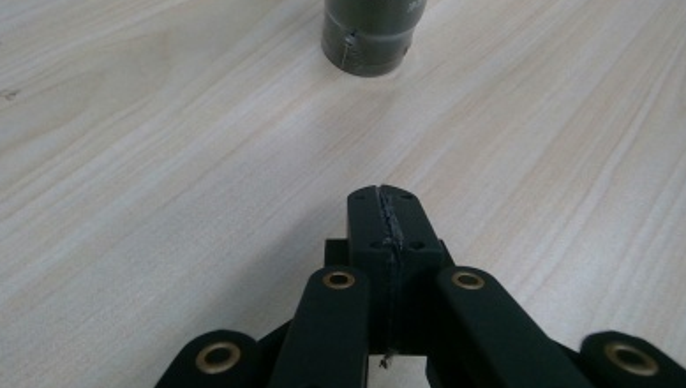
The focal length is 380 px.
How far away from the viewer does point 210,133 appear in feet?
0.463

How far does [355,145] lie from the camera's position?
5.77 inches

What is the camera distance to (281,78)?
15.5cm

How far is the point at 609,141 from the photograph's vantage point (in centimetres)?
16.3

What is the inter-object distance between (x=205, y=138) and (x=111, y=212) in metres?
0.040

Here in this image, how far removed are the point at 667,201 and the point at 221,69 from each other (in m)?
0.189

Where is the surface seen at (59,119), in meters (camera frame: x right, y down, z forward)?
(-0.102, -0.027, 0.136)

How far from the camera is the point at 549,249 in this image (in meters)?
0.139

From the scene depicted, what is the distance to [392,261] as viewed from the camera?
0.079 metres

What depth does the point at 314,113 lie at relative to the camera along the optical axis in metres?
0.150

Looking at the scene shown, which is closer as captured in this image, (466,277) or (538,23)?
(466,277)

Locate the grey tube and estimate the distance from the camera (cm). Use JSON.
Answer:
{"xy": [376, 22], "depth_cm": 13.4}

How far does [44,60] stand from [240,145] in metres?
0.084

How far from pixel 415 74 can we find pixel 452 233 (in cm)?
7.2

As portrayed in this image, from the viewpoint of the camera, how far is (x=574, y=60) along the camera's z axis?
180 millimetres

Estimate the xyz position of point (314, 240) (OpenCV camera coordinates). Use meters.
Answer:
(-0.009, 0.016, 0.129)

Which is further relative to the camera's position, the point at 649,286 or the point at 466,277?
the point at 649,286

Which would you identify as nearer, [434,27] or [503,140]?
[503,140]
